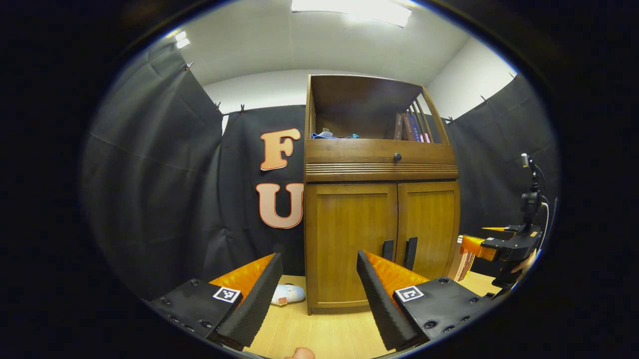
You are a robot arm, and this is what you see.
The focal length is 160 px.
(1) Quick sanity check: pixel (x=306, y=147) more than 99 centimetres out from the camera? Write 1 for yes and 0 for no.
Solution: 0
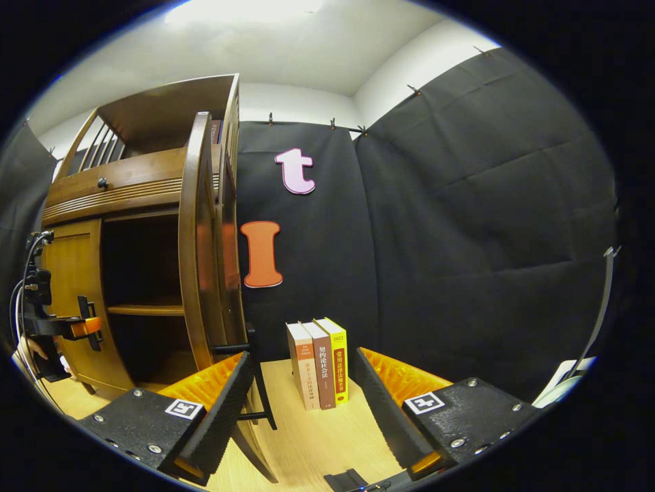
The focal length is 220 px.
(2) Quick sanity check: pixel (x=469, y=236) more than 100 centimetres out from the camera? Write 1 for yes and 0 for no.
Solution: 0
